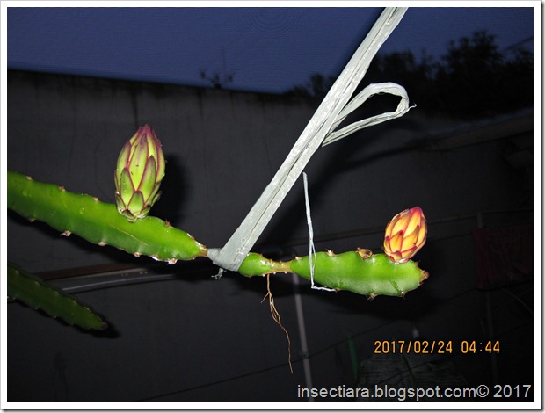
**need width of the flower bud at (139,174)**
Approximately 0.03 metres

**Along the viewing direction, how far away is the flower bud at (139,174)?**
Approximately 0.43 metres

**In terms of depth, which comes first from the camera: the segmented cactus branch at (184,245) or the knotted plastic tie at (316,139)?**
The knotted plastic tie

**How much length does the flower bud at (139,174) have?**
Approximately 0.07 metres

